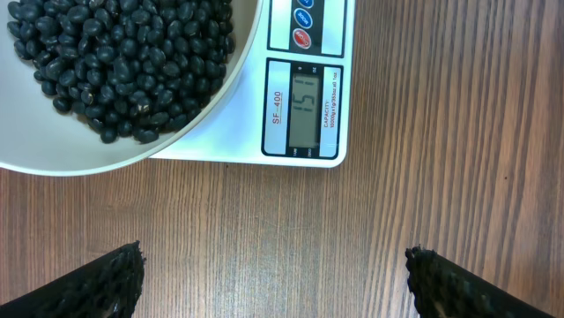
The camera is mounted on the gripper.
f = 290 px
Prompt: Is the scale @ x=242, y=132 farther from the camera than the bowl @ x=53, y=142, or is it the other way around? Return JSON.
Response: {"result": "scale"}

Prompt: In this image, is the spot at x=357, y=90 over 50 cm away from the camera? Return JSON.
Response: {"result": false}

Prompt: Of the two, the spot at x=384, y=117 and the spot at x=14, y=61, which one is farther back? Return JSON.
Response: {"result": "spot at x=384, y=117"}

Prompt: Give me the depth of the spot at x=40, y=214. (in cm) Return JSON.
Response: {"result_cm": 21.6}

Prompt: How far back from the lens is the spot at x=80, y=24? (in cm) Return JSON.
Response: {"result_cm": 15.6}

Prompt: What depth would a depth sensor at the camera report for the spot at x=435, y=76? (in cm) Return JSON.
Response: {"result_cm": 22.2}

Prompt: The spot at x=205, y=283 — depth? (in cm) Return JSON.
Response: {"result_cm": 22.0}

